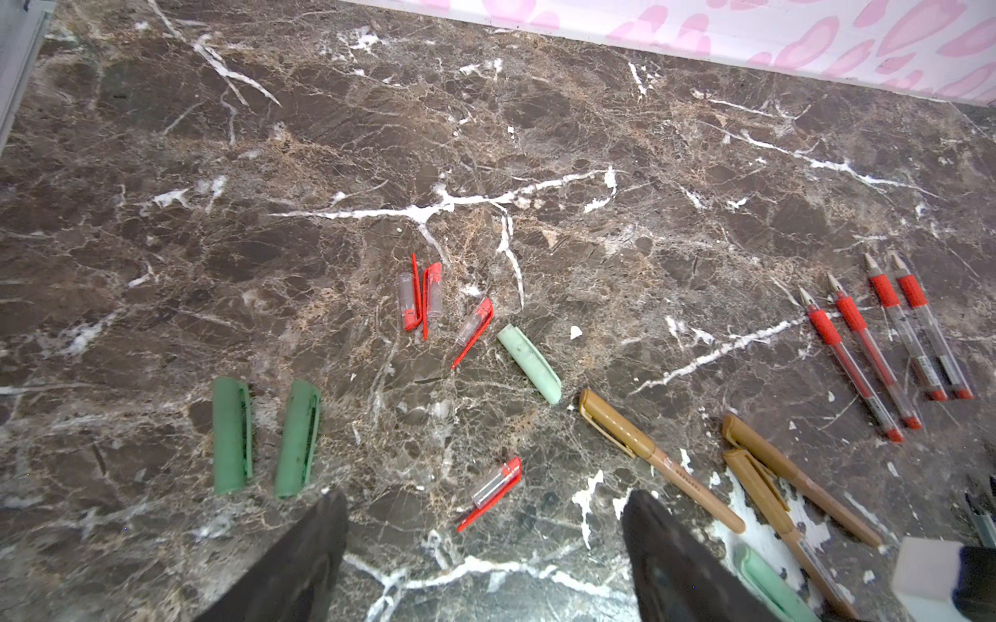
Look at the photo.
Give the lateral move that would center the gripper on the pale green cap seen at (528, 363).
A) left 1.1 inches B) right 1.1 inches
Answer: B)
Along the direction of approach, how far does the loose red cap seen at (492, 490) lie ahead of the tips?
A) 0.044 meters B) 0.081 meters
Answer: B)
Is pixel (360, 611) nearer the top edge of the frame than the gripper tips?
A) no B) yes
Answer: A)
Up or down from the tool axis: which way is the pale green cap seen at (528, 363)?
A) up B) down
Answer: B)
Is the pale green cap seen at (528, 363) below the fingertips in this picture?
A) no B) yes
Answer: A)
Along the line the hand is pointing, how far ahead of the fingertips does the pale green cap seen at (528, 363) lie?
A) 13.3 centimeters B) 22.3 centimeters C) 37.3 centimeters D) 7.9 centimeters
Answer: A)
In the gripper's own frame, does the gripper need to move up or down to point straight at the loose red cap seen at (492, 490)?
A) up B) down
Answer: B)
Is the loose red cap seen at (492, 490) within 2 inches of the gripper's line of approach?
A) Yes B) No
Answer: B)
